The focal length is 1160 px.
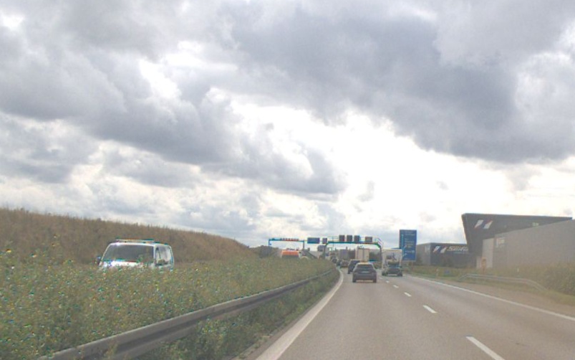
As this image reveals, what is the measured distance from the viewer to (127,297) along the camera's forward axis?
1411cm

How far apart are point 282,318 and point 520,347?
10092 millimetres

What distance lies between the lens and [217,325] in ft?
55.2

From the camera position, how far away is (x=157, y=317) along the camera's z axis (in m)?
14.1

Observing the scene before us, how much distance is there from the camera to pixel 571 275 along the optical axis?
70.8m

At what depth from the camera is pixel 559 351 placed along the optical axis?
20337mm

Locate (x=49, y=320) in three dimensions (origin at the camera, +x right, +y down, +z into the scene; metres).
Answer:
(-1.85, 1.05, 9.20)

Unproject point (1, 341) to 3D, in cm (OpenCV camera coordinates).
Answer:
(-194, 105, 805)

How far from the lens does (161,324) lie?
13.9m

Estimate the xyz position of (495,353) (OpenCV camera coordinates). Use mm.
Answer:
(3586, 2851, 19610)

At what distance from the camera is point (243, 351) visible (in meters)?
19.3

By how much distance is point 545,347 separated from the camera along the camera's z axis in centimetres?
2131

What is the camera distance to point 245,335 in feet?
72.2
